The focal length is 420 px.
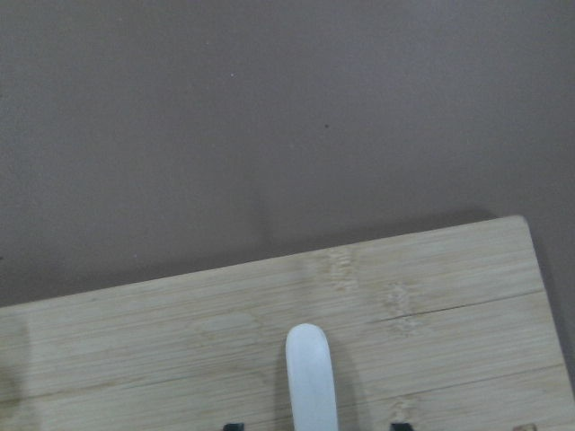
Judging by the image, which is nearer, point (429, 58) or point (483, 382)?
point (483, 382)

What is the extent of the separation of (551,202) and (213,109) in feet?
0.556

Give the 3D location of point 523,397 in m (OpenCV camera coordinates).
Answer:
(0.097, 0.074, 0.171)

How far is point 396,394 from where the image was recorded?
0.171 metres

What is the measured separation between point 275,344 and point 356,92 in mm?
127

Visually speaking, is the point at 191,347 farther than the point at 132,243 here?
No

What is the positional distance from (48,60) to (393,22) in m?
0.177

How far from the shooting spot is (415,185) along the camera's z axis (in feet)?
0.659

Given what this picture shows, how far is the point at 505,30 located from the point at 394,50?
59 millimetres

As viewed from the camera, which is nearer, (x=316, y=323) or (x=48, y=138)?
(x=316, y=323)

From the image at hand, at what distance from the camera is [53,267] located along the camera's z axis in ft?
0.637

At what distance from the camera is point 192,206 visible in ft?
0.653

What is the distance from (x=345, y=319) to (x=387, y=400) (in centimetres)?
3.7

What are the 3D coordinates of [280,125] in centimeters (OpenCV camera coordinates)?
(-0.4, -4.6, 20.5)

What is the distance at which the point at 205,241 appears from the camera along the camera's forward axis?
7.73 inches

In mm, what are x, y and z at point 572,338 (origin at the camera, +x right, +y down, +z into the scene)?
(130, 55, 189)

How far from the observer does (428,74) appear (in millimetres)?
210

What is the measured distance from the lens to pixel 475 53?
0.695 feet

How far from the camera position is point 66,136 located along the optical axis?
8.04 inches

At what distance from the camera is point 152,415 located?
0.169m

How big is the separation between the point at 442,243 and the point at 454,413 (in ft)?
0.228
